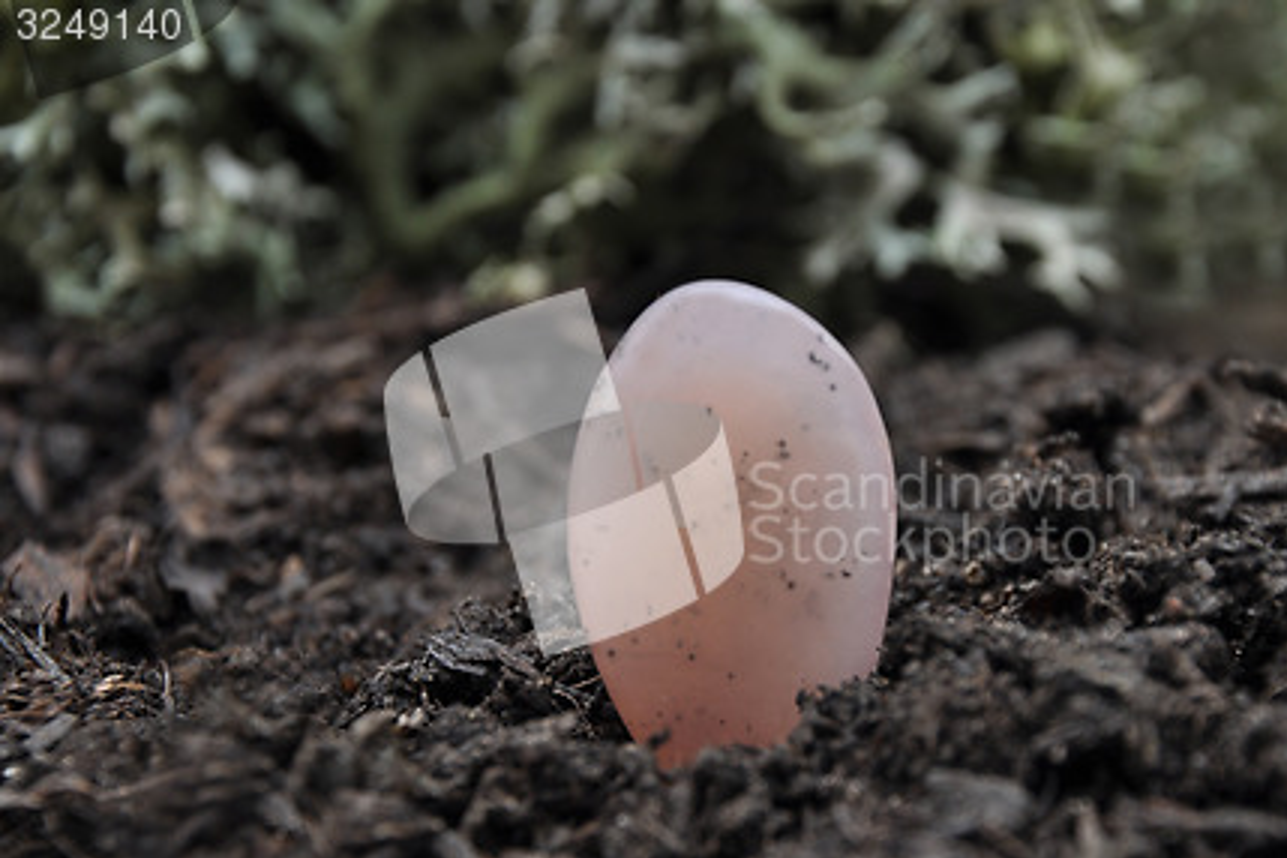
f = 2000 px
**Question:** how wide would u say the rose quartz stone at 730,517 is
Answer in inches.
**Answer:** My estimate is 0.6 in.

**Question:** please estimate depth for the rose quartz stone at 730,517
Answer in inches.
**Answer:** The depth is 4.0 in.

